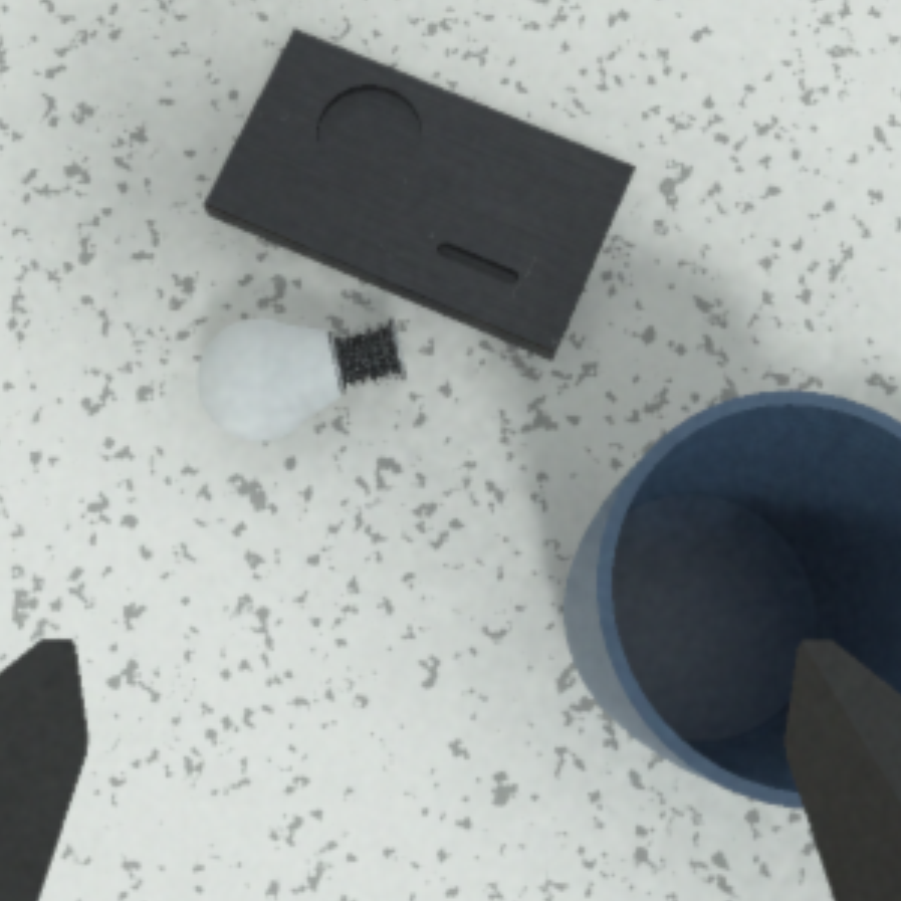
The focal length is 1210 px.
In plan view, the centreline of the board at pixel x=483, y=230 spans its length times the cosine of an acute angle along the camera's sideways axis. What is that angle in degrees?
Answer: ~24 deg
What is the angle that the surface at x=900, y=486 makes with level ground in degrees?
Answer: ~89 deg
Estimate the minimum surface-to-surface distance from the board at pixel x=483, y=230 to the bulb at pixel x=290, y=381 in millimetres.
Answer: ~12 mm
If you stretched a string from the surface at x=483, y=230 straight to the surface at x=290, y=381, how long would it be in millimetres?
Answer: ~68 mm
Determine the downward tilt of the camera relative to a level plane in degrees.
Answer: ~80 deg
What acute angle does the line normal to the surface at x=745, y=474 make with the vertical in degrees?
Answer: ~86 deg
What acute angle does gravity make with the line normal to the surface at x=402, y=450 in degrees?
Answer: ~0 deg
